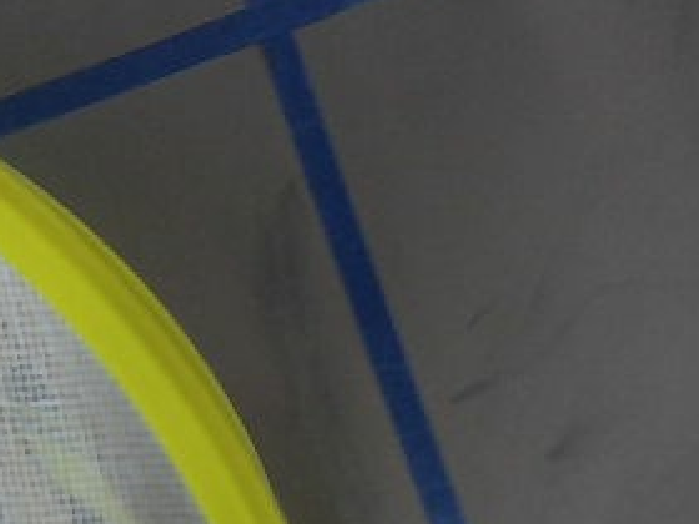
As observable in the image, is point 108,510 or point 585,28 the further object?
point 585,28

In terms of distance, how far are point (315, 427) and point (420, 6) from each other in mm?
122

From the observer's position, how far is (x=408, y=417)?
12.94 inches

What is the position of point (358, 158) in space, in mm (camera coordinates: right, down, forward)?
(2, -29, 331)

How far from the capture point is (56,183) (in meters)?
0.323

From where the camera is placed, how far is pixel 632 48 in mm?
340

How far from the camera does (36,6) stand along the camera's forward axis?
0.325 meters

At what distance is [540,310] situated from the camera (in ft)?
1.095

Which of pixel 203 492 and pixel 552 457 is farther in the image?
pixel 552 457

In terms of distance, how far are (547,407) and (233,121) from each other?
0.396ft

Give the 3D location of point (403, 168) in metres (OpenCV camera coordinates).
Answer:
(0.015, -0.026, 0.332)

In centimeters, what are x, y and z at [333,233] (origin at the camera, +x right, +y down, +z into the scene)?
(-0.5, -0.8, 32.9)

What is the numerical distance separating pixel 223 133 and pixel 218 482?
207 millimetres

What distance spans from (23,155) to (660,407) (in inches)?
7.64

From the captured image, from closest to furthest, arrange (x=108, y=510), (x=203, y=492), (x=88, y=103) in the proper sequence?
(x=203, y=492) → (x=108, y=510) → (x=88, y=103)

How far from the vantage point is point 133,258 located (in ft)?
1.062

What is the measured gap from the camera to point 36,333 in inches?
6.24

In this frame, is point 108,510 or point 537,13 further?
point 537,13

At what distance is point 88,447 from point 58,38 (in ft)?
0.637

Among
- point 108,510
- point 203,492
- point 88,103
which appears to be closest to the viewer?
point 203,492

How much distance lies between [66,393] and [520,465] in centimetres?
19.8

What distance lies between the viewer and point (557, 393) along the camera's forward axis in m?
0.333

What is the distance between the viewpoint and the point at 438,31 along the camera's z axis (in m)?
0.335
